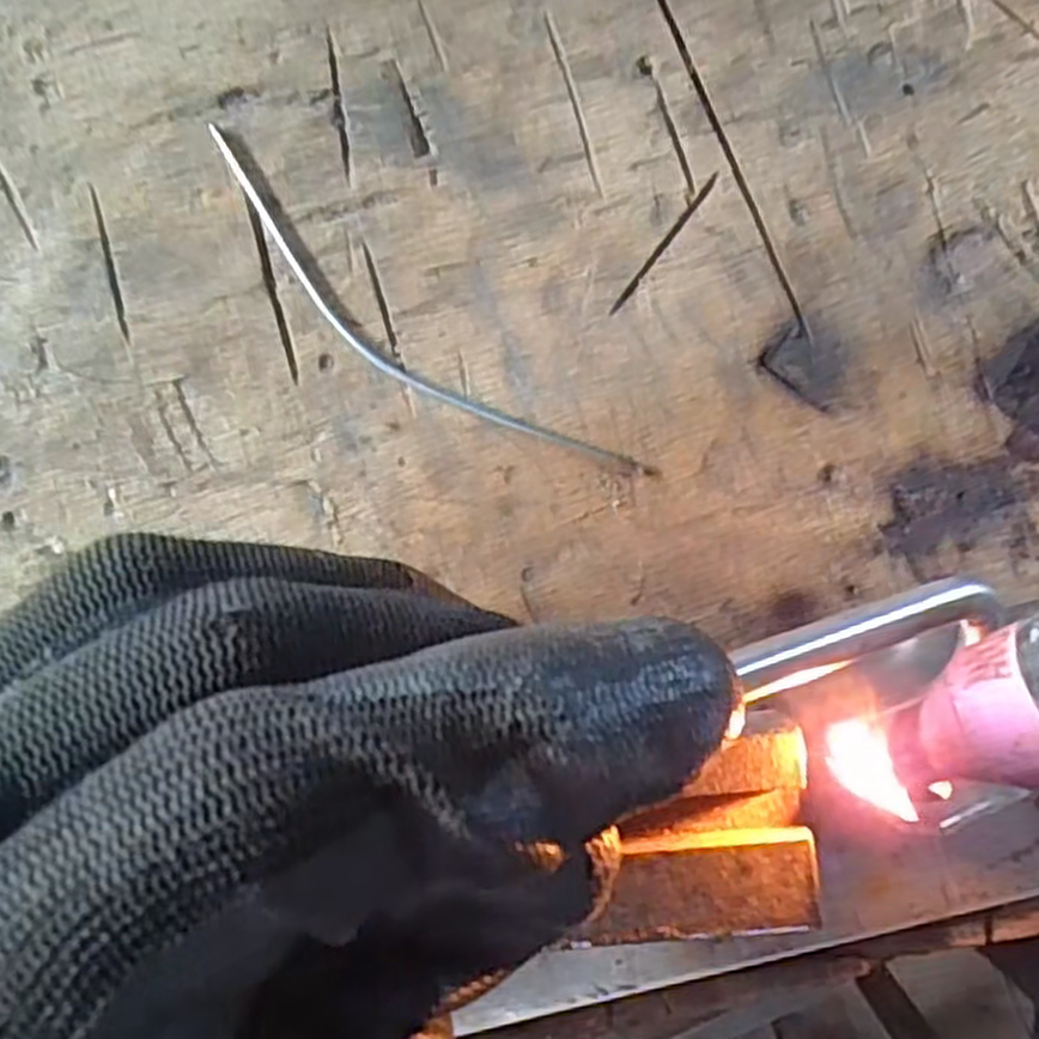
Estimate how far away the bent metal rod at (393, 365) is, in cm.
15.7
